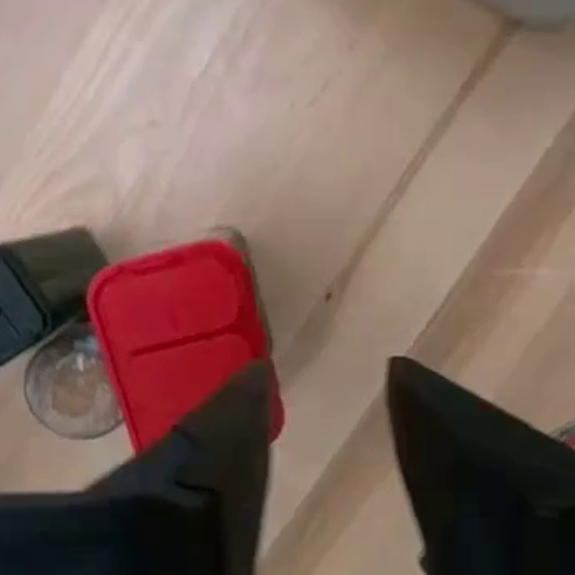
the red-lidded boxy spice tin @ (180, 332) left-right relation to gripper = left
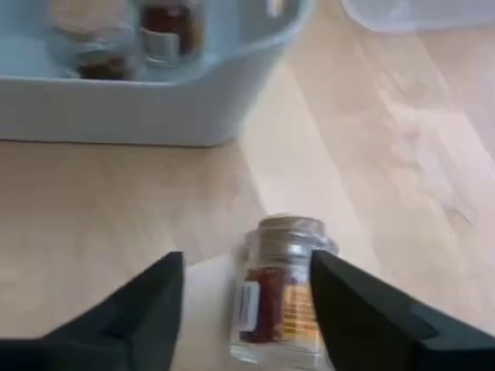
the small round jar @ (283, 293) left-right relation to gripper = right
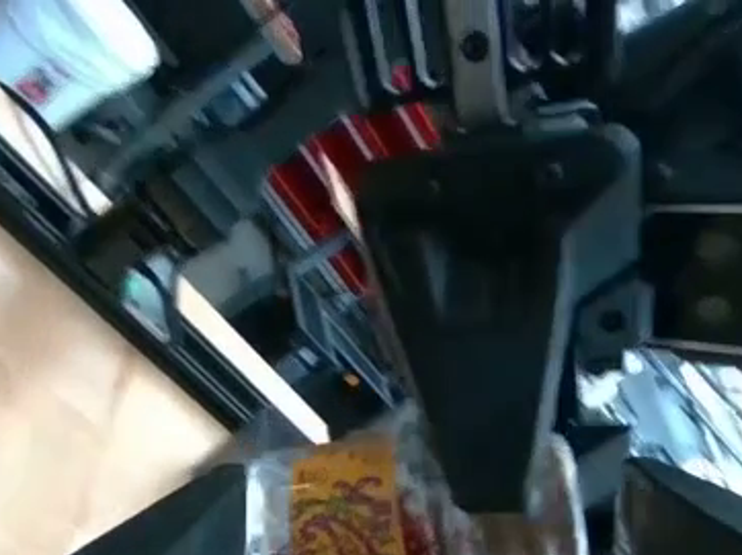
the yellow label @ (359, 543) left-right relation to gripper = left
